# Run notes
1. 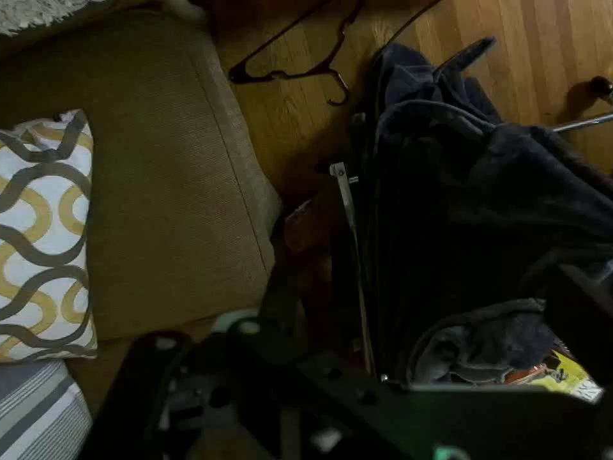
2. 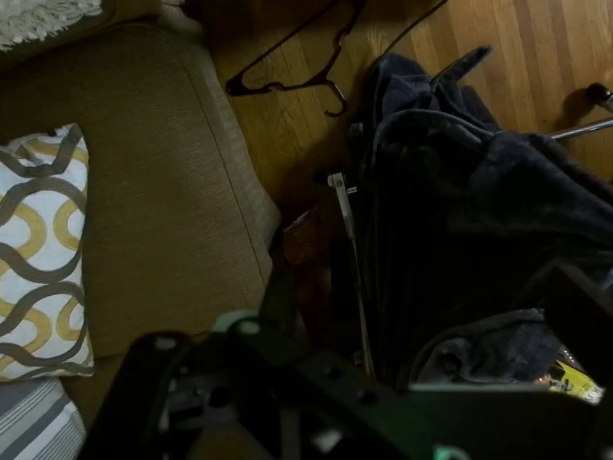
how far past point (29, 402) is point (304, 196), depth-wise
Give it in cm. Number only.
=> 35.7
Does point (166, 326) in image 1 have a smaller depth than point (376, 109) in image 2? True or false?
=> true
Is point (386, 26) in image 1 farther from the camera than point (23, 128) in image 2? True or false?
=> true
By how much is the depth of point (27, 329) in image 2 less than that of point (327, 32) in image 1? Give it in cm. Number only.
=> 36.3
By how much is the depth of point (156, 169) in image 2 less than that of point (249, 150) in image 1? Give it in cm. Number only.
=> 39.4
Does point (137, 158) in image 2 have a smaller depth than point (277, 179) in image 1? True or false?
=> true
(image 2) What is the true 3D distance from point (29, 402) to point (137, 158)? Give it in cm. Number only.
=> 54.9
